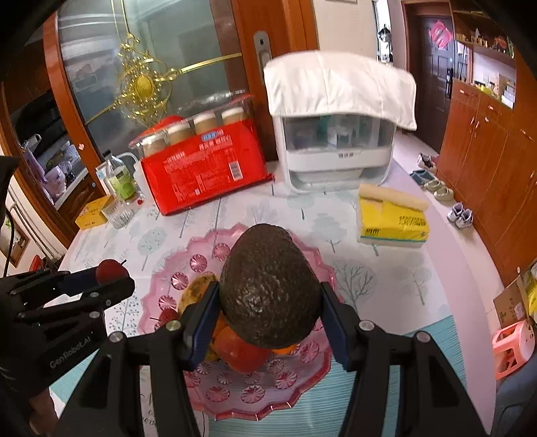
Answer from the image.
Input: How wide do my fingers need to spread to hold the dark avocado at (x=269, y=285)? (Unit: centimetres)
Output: 5.4 centimetres
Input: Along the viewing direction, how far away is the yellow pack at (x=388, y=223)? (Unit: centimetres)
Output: 30.1 centimetres
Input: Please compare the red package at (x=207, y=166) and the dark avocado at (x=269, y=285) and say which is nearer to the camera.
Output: the dark avocado
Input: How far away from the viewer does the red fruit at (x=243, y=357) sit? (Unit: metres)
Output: 0.197 metres
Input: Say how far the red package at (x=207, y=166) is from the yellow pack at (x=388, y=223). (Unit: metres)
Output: 0.385 metres
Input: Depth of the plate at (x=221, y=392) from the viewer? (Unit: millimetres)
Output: 180 millimetres
